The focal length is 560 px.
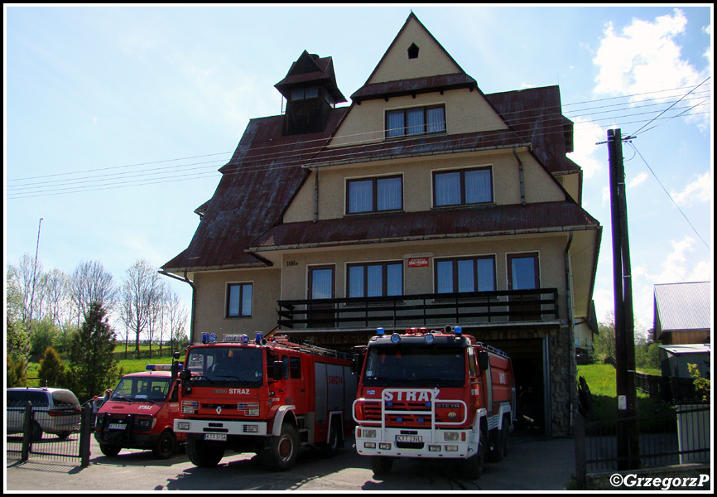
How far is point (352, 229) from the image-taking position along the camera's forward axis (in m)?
20.1

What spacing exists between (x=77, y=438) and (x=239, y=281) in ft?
33.9

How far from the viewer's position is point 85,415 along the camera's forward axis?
12.8 m

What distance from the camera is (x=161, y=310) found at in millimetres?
69688

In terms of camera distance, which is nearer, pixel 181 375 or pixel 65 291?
pixel 181 375

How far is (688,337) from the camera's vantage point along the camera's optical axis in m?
33.8

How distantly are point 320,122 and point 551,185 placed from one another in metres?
12.7

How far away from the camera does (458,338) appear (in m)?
11.4

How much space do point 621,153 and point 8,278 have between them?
59.5 m

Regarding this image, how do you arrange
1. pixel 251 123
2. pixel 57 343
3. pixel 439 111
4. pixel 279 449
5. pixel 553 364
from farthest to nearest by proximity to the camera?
pixel 57 343, pixel 251 123, pixel 439 111, pixel 553 364, pixel 279 449

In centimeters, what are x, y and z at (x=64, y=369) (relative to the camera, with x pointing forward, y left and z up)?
(3114, 1633, -668)

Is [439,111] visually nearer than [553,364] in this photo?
No

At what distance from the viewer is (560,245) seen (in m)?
18.4

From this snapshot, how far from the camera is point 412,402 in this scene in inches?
425

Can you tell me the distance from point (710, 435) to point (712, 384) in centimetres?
144

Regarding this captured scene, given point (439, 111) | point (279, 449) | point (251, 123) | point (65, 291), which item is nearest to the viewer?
point (279, 449)

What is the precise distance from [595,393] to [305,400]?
22123mm

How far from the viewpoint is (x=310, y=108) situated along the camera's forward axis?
28.1 m

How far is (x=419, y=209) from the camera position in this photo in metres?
20.2

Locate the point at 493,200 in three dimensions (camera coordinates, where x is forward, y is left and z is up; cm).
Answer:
(1962, -473, 169)

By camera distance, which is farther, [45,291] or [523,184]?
[45,291]

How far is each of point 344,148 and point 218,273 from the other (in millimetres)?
7516

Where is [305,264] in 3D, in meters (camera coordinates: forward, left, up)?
(21.00, 2.00, -0.60)
